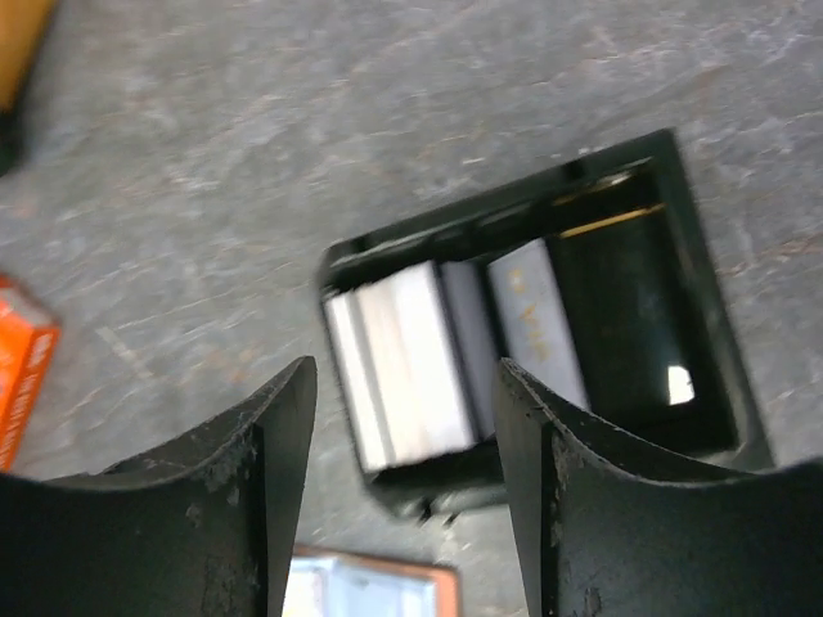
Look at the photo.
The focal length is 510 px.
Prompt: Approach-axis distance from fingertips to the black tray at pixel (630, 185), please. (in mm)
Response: approximately 76 mm

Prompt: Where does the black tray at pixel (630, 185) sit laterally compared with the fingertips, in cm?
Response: right by 8.7 cm

